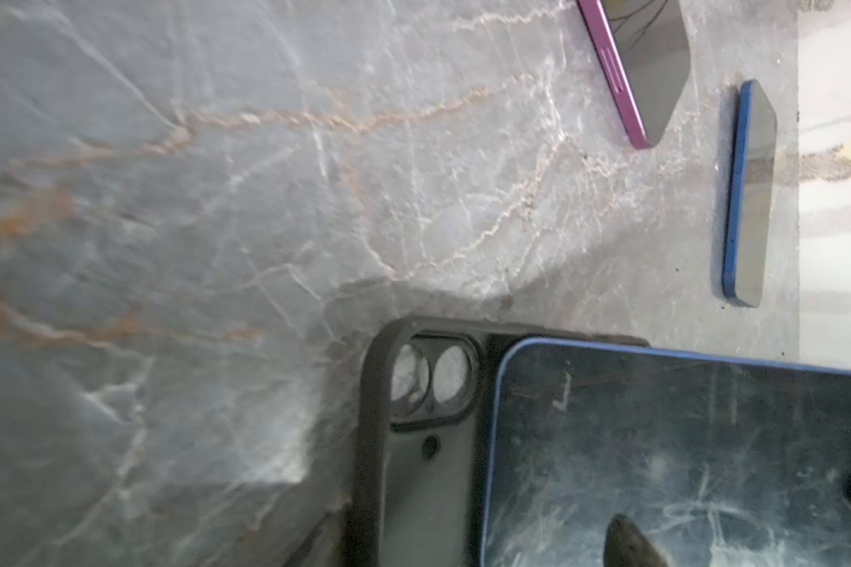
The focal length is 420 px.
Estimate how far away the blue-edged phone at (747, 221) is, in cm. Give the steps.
Physical size: about 14.7 cm
Edges: (740, 303), (761, 87)
Size in the image = sqrt((761 - 740)^2 + (303 - 87)^2) = 217 px
Distance = focal length * physical size / size in the image = 420 * 14.7 / 217 = 28.5 cm
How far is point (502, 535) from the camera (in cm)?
12.0
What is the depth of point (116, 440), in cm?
7.1
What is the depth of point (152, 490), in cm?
7.4
